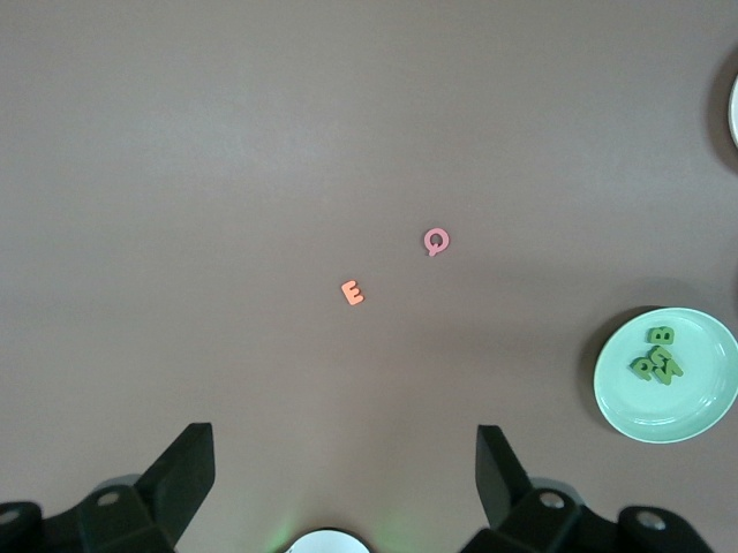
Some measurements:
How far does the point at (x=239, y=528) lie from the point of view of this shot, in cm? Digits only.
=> 71.0
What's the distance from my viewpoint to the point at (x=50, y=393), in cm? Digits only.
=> 67.8
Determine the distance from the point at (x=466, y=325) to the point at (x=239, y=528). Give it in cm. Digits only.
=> 48.7
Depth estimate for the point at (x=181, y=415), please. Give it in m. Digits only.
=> 0.677
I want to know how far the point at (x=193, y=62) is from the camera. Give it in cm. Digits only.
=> 58.1
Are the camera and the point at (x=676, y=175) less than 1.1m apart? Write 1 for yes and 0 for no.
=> 1
